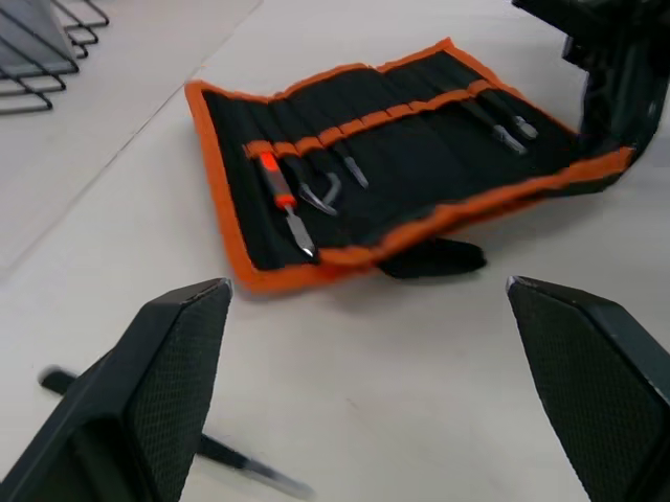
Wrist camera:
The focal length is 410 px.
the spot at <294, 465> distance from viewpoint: 0.13 m
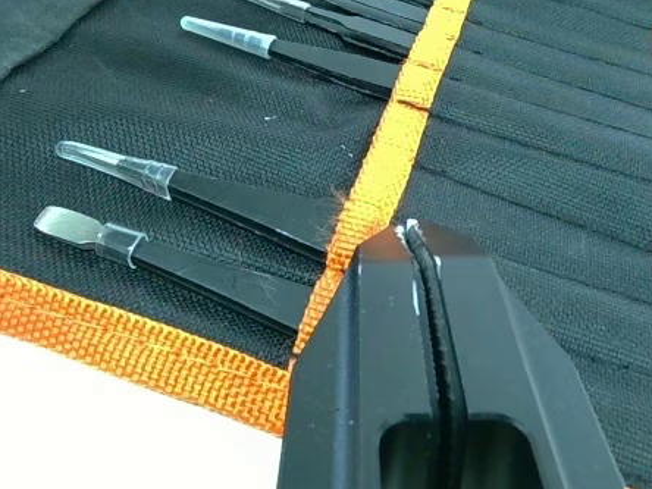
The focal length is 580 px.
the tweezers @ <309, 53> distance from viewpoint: 0.15 m
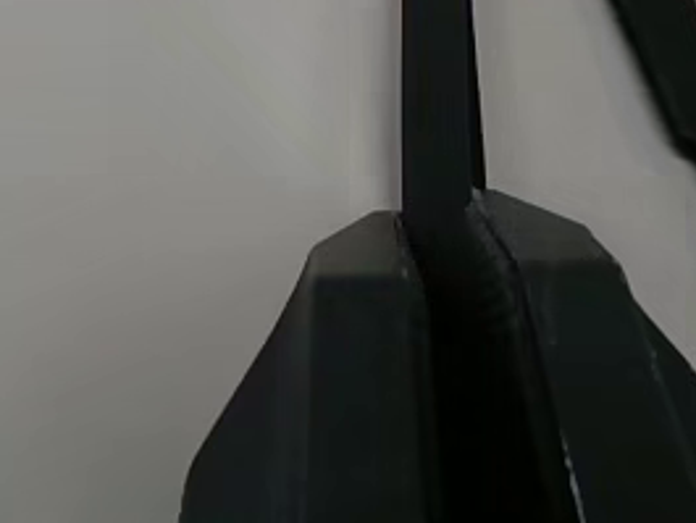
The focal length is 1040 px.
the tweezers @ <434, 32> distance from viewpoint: 0.12 m
